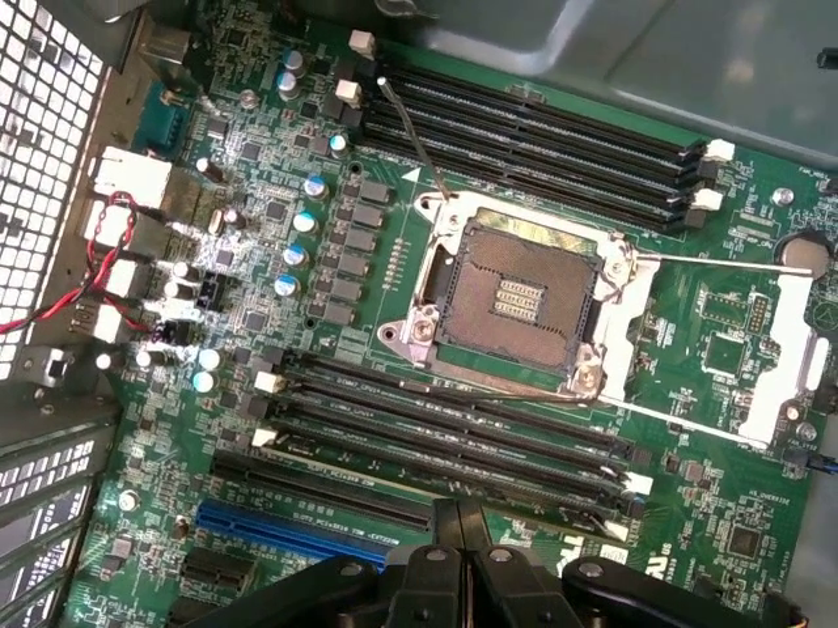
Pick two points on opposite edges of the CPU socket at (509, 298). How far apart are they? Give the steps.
True span ≈ 8.7 cm
Opposite edges: (420, 274), (627, 330)
Span in the image = √((627 - 420)² + (330 - 274)²) = 214 px
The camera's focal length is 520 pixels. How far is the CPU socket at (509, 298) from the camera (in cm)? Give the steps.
Depth = focal length · true span / span in the image = 520 · 8.7 / 214 = 21.1 cm
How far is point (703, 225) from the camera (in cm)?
22.0
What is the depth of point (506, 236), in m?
0.214
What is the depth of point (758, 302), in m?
0.220
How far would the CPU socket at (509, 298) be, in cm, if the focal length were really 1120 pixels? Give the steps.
Depth = focal length · true span / span in the image = 1120 · 8.7 / 214 = 45.5 cm
